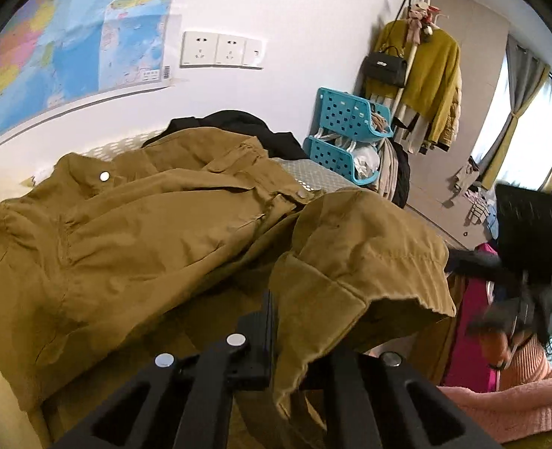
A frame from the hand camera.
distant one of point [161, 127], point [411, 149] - Point [411, 149].
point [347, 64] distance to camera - 79 cm.
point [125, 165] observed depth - 27 cm.
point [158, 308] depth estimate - 15 cm.
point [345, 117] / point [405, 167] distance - 63 cm.
